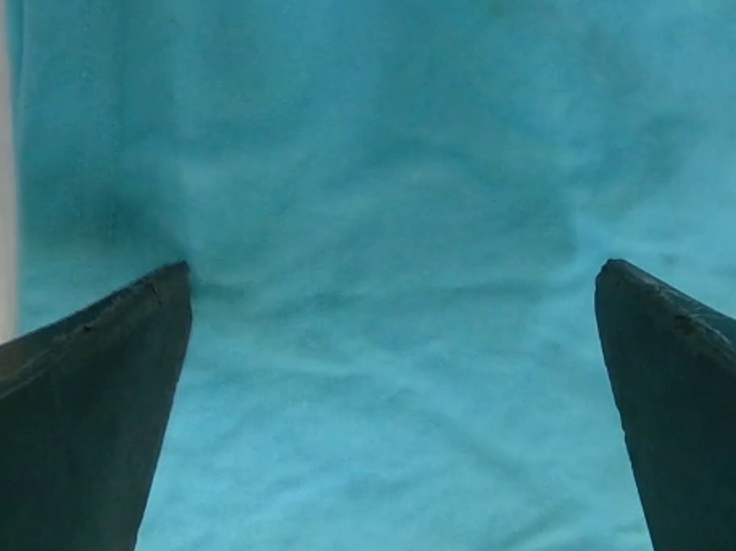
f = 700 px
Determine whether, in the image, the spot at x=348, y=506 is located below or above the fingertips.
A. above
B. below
B
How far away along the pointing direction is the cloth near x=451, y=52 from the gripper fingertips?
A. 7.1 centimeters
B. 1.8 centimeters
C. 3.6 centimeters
C
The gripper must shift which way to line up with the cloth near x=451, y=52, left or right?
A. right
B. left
A
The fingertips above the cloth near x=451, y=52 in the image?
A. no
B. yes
A
